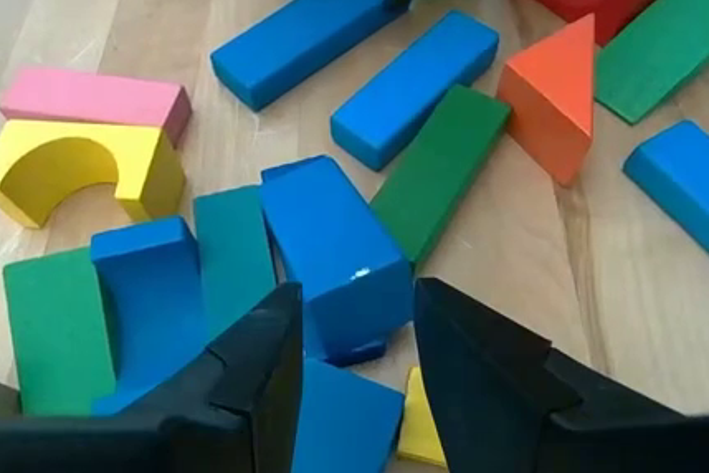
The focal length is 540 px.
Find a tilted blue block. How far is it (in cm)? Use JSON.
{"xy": [336, 255], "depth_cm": 14.7}
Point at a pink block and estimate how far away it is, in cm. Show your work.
Location: (96, 96)
Opposite edges: (9, 87), (189, 115)
Apparent size = √((189 - 9)² + (115 - 87)²) = 182 px
Physical size ≈ 7.5 cm
Depth = focal length · physical size / apparent size = 540 · 7.5 / 182 = 22.3 cm
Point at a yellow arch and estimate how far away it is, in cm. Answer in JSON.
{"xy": [80, 174], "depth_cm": 19.9}
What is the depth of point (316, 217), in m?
0.160
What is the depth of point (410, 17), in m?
0.237
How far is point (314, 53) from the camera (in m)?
0.218
